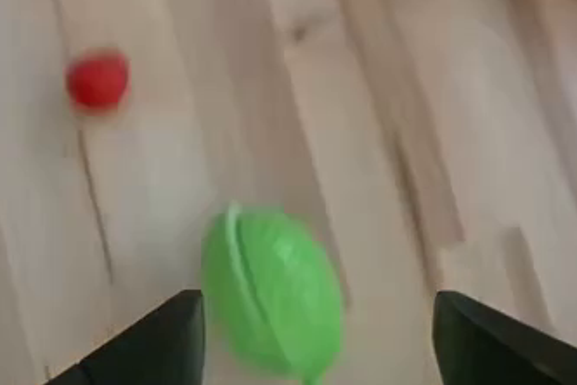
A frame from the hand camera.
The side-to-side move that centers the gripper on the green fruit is 0.5 inches left.
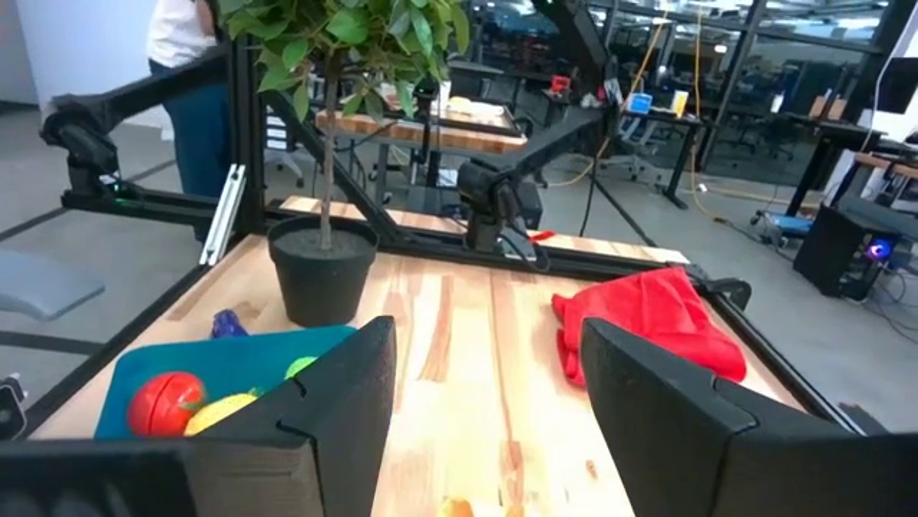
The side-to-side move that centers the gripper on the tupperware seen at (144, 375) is 10.0 inches left.
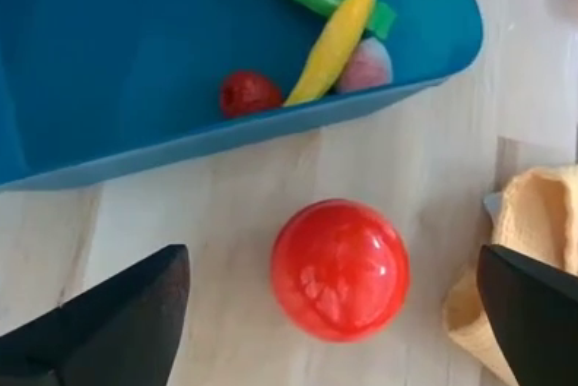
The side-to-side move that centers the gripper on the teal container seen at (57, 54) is 4.5 inches left.
